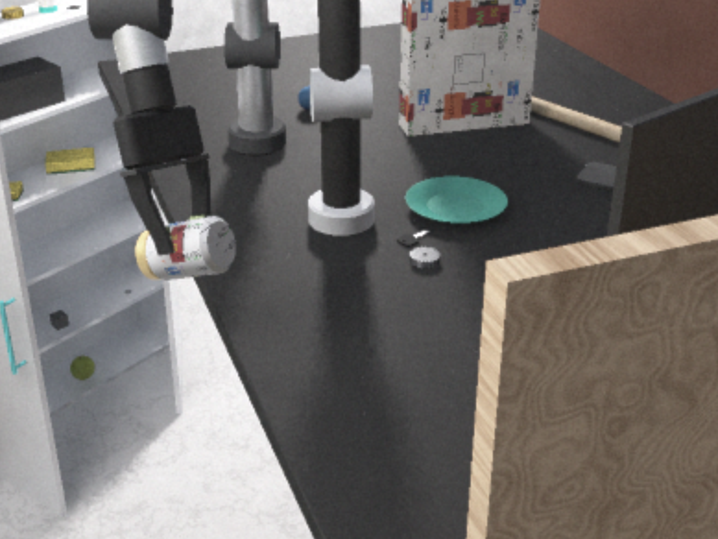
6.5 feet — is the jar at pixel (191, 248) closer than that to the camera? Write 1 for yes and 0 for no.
1
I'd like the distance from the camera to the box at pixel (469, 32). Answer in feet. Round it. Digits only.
5
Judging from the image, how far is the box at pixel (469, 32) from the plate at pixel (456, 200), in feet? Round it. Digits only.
1
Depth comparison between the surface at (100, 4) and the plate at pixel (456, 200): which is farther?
plate at pixel (456, 200)
